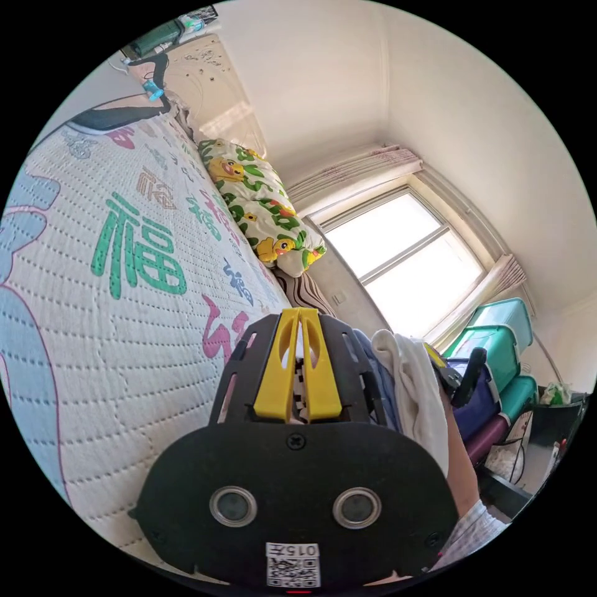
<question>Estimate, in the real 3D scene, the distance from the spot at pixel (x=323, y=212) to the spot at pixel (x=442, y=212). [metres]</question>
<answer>1.82</answer>
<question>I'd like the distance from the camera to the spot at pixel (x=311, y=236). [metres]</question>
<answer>1.16</answer>
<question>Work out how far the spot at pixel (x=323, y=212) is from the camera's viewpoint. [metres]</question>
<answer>2.00</answer>
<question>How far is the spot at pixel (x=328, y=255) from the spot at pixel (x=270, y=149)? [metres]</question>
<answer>1.72</answer>
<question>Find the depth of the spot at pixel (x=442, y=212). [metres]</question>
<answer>1.83</answer>
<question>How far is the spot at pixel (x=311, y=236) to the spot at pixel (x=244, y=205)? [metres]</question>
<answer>0.50</answer>
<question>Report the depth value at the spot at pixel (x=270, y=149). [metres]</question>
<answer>1.78</answer>
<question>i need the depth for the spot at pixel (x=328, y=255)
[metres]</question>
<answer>1.80</answer>
